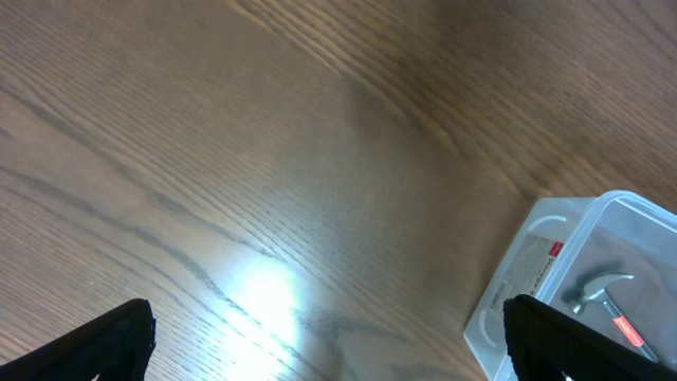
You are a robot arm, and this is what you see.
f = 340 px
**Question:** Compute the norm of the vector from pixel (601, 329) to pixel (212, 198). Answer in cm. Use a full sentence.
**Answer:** distance from pixel (601, 329) to pixel (212, 198) is roughly 41 cm

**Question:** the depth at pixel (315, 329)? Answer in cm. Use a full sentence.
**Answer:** The z-distance from the camera to pixel (315, 329) is 34 cm.

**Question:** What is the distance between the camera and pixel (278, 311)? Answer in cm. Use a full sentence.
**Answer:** The estimated depth of pixel (278, 311) from the camera is 34 cm.

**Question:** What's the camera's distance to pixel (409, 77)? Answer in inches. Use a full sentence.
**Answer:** The camera is separated from pixel (409, 77) by 13 in.

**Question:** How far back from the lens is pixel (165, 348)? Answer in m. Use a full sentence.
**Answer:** In this image, the depth of pixel (165, 348) is roughly 0.34 m.

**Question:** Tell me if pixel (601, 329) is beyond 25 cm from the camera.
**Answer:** Yes.

